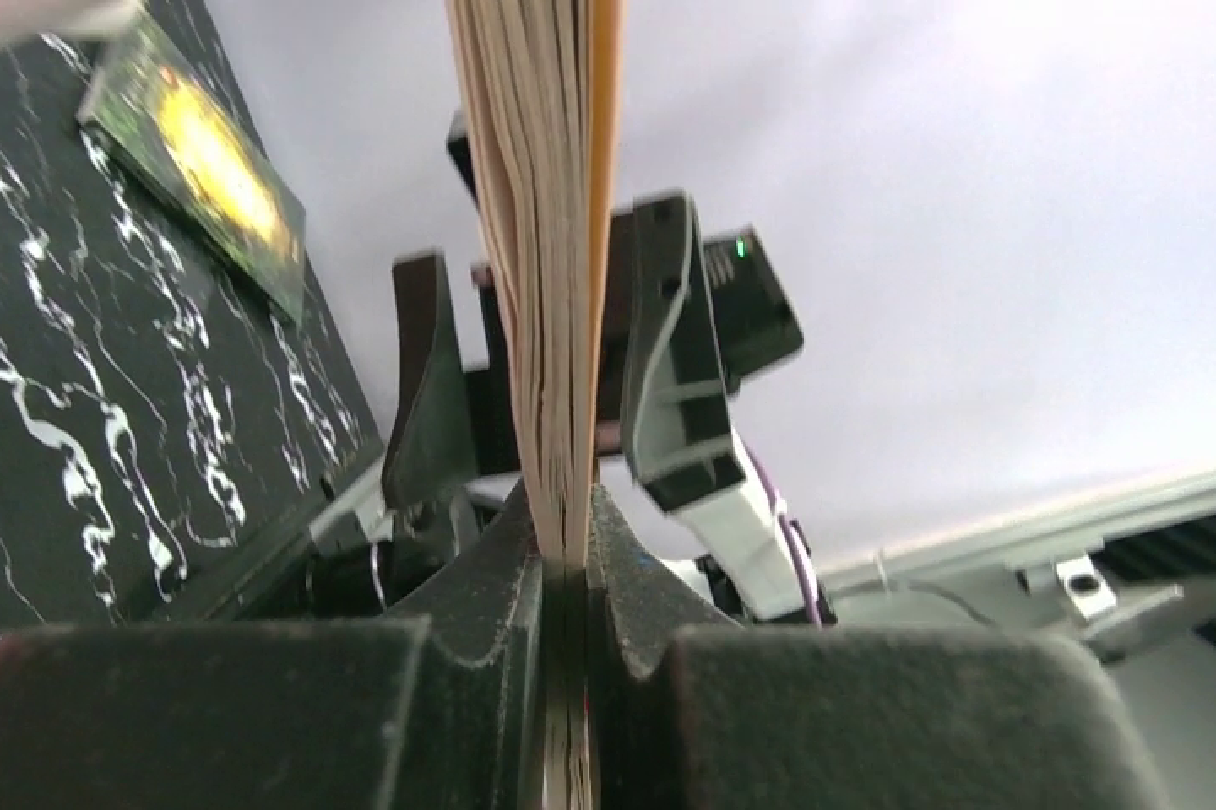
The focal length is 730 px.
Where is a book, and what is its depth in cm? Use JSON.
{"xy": [174, 139], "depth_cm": 51.9}
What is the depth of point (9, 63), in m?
0.405
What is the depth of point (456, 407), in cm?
30.1
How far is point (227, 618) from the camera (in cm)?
44.3
